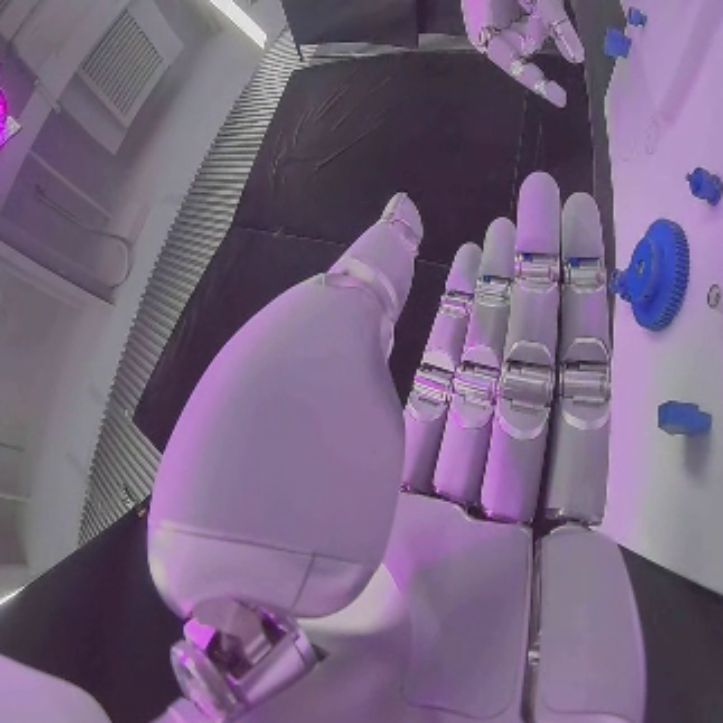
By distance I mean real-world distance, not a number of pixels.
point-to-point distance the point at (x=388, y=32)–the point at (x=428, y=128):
0.5 m
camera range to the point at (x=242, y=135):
1.3 m
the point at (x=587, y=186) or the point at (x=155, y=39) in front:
The point at (x=587, y=186)
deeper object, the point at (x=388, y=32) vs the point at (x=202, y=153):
The point at (x=202, y=153)
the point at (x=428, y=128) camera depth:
0.8 m
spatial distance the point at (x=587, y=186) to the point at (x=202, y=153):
1.8 m
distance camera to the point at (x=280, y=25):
1.4 m
